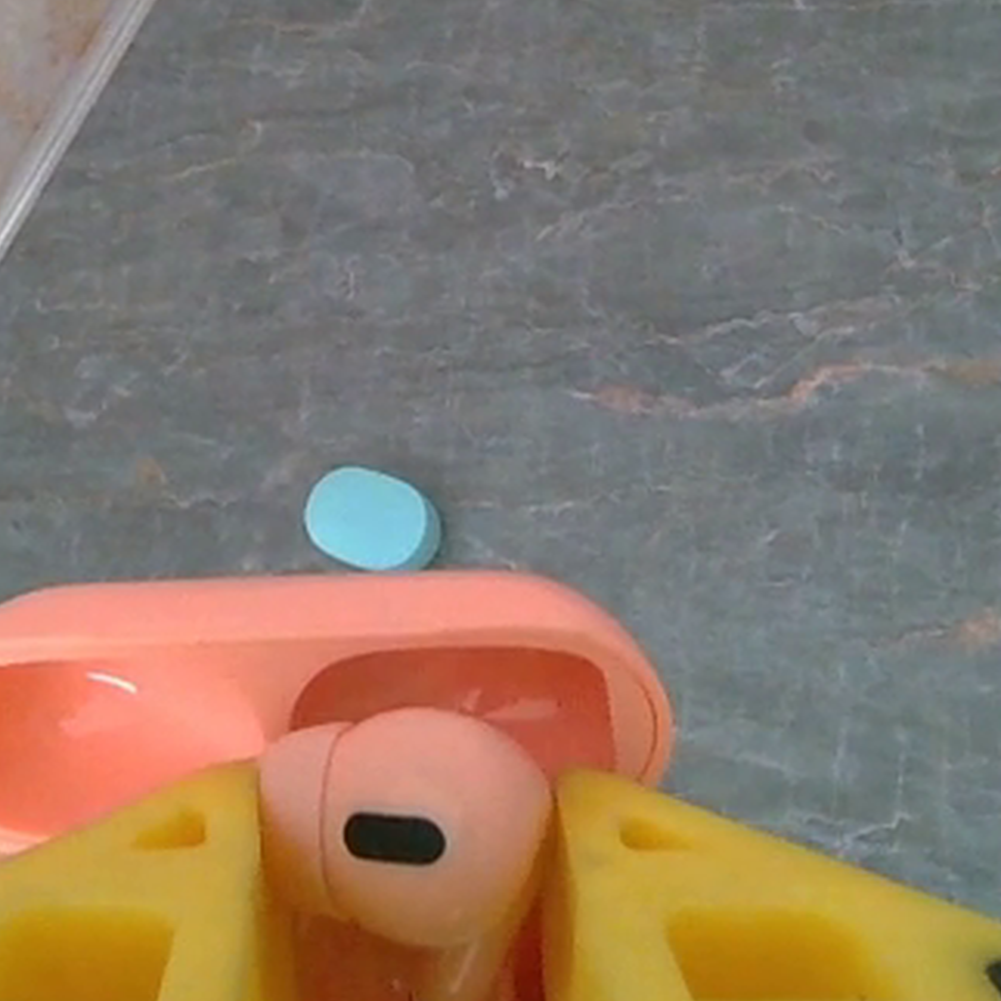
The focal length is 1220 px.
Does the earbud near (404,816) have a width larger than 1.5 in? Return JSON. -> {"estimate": false}
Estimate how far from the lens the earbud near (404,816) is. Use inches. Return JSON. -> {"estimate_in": 3.1}
